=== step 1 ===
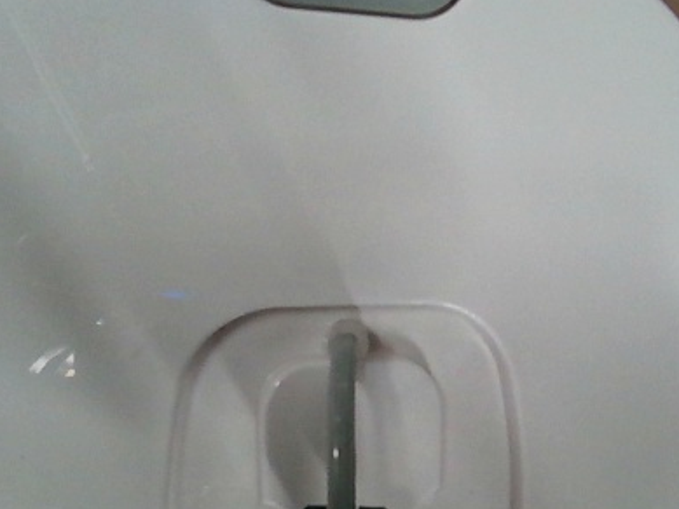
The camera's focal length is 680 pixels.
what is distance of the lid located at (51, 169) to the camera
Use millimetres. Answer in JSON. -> {"estimate_mm": 170}
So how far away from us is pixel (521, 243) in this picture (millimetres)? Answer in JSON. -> {"estimate_mm": 188}
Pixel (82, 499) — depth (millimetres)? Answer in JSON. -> {"estimate_mm": 167}
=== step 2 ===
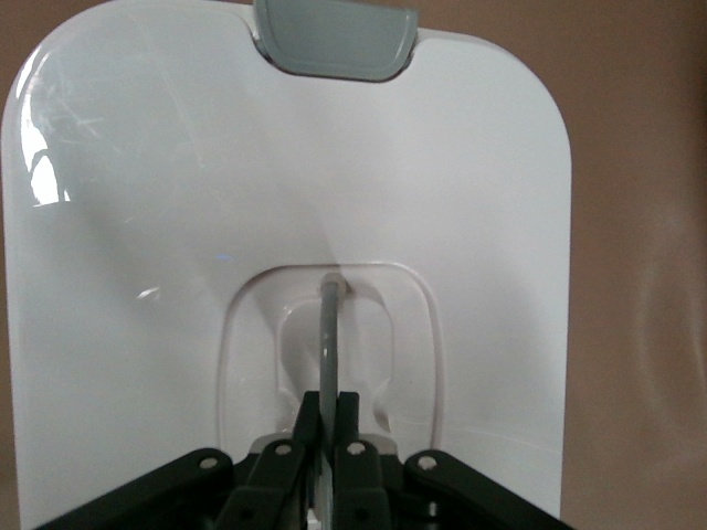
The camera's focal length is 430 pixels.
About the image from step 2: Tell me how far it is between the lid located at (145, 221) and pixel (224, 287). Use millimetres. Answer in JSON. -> {"estimate_mm": 39}
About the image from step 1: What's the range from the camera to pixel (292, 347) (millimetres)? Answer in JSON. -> {"estimate_mm": 181}
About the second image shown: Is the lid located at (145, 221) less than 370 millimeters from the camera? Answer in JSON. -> {"estimate": true}
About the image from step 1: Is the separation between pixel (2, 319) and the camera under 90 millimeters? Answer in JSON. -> {"estimate": false}
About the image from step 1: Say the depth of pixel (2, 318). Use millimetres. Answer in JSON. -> {"estimate_mm": 166}
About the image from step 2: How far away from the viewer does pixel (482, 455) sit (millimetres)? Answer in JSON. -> {"estimate_mm": 194}
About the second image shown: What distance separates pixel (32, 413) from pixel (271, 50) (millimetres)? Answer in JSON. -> {"estimate_mm": 163}
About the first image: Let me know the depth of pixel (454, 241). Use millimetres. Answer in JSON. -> {"estimate_mm": 187}
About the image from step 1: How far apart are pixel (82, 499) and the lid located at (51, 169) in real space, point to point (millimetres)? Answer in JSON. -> {"estimate_mm": 81}
